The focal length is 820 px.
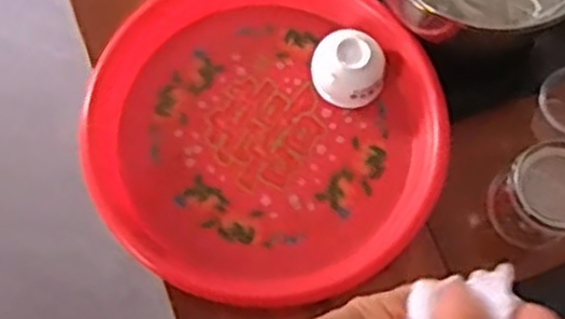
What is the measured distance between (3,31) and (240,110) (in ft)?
3.036

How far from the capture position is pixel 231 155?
0.606 metres

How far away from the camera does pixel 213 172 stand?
1.983 ft

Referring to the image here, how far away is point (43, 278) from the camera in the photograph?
4.705 feet

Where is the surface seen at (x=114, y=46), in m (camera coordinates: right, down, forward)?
(-0.125, -0.084, 0.607)

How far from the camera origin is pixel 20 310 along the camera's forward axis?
143.0cm

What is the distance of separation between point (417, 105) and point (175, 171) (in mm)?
186

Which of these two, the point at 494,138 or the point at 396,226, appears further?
the point at 494,138

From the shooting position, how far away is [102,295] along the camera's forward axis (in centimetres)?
145.6

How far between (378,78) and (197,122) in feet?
0.453

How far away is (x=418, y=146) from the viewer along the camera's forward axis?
1.970 feet

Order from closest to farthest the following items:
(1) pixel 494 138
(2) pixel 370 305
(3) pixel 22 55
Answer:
1. (2) pixel 370 305
2. (1) pixel 494 138
3. (3) pixel 22 55

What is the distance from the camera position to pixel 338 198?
0.596 m

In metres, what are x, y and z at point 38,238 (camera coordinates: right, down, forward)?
(-0.425, 0.138, 1.422)

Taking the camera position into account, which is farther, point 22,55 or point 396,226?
point 22,55

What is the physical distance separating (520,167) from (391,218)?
0.318 ft

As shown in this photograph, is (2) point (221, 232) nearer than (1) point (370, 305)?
No

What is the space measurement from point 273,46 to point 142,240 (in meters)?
0.184

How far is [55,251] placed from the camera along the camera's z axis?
1.434 meters

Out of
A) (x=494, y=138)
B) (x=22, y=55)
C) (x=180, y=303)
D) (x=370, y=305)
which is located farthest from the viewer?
(x=22, y=55)

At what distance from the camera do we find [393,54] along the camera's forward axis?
2.027 ft

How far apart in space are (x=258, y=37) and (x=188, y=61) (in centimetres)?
6.0

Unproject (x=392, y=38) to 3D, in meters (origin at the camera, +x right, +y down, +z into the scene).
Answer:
(0.083, -0.091, 0.617)
